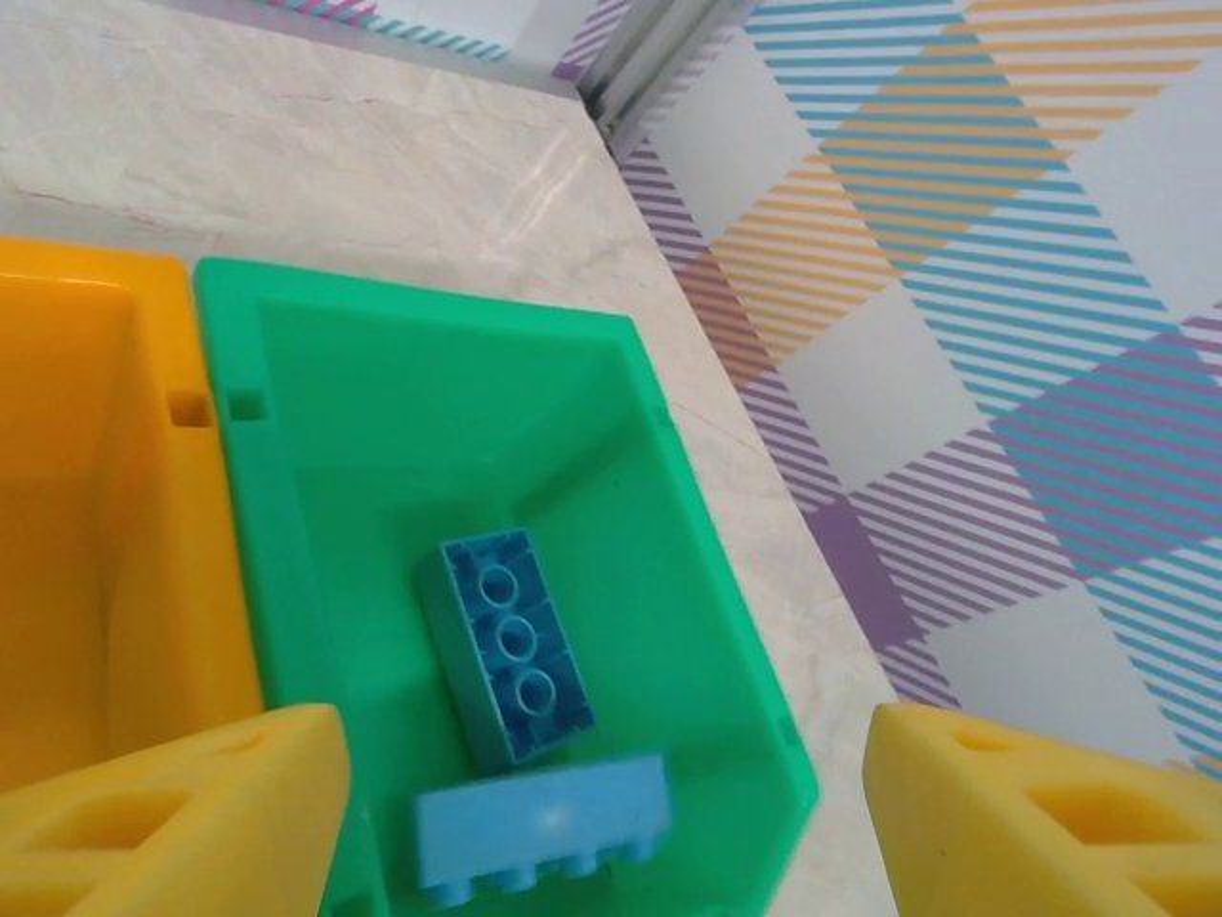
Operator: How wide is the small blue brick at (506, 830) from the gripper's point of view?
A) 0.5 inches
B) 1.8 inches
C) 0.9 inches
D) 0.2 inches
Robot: C) 0.9 inches
